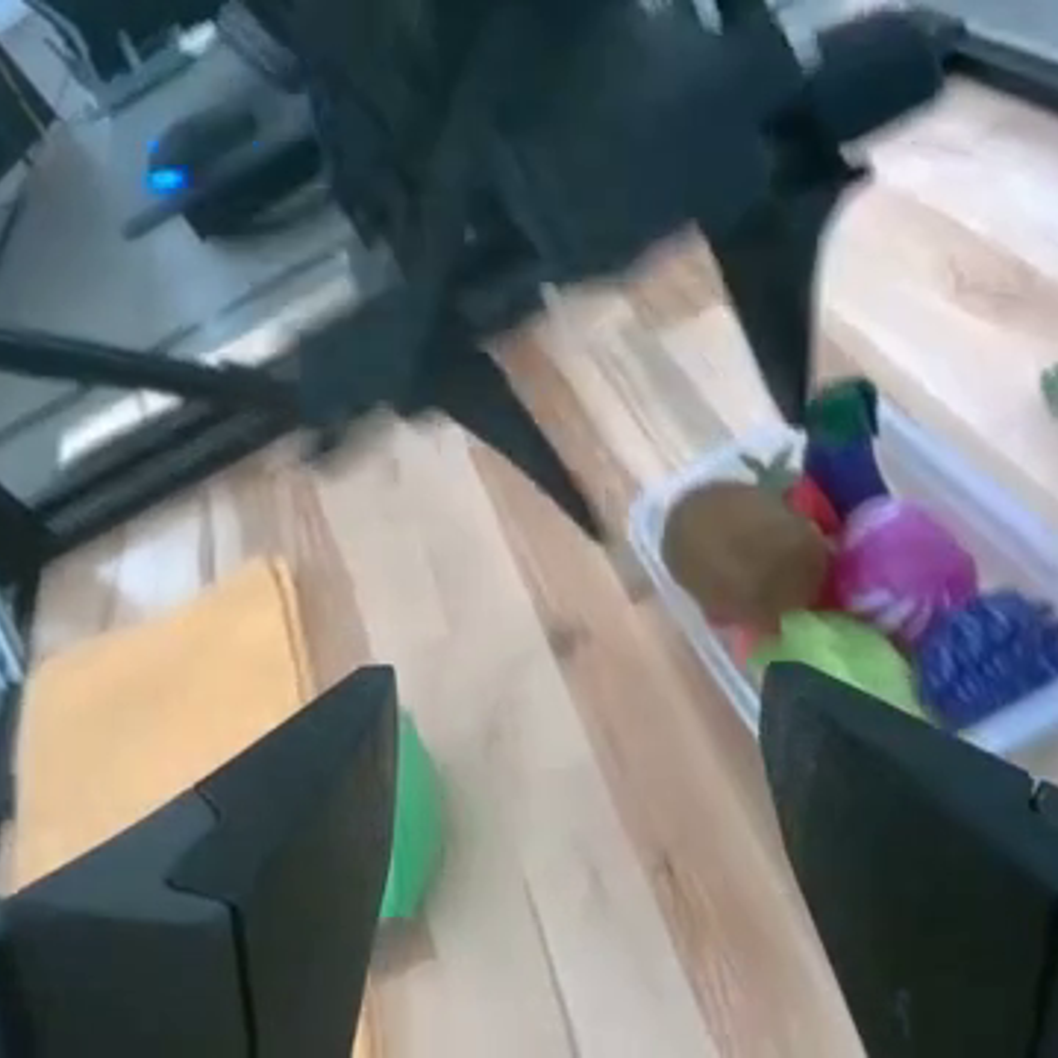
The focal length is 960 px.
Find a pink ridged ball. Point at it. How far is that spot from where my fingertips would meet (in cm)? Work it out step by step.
Where the fingertips would meet: at (585, 698), depth ~ 10.9 cm
Pink ridged ball: at (903, 562), depth ~ 34.6 cm
Ahead = object depth - fingertip depth = 34.6 - 10.9 = 23.7 cm
Right of the fingertips ~ 13.9 cm
Down from the fingertips ~ -0.8 cm
Straight-line distance = sqrt(ahead**2 + right**2 + down**2) = sqrt(23.7**2 + 13.9**2 + (-0.8)**2) = 27.5 cm
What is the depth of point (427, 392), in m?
0.247
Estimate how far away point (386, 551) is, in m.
0.547
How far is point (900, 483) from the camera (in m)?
0.385
